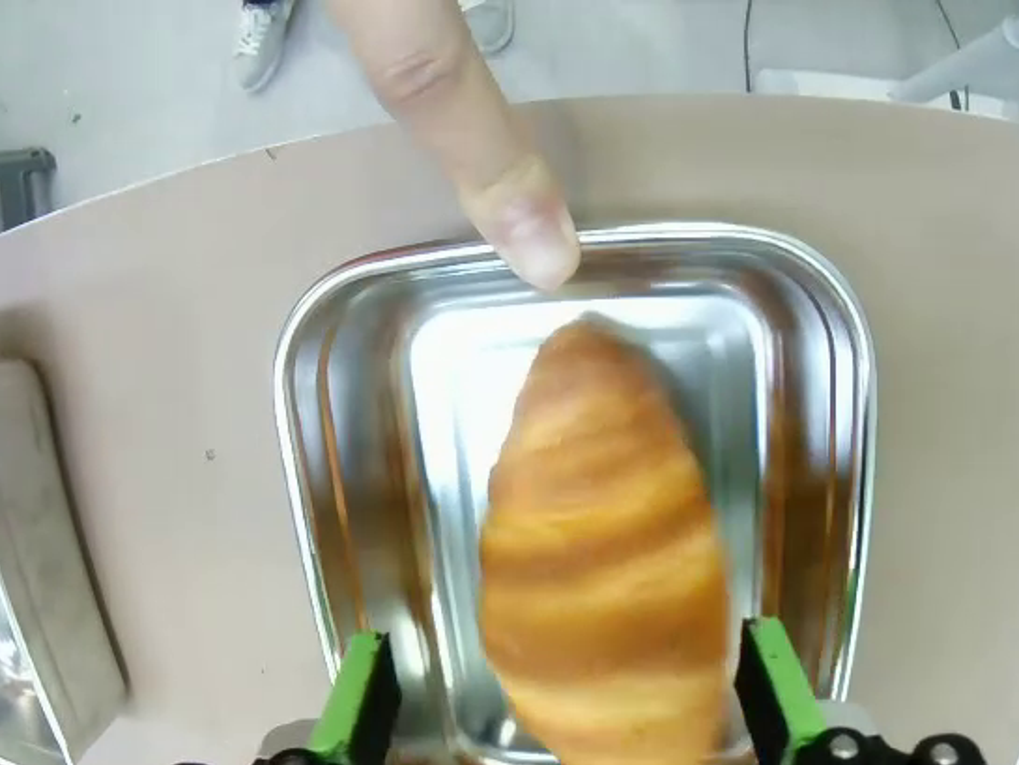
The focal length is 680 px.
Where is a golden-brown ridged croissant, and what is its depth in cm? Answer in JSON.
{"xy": [602, 584], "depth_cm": 14.7}
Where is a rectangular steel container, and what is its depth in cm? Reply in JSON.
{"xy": [812, 337], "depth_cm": 14.5}
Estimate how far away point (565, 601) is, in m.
0.150
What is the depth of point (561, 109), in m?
0.162
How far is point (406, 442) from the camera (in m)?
0.188
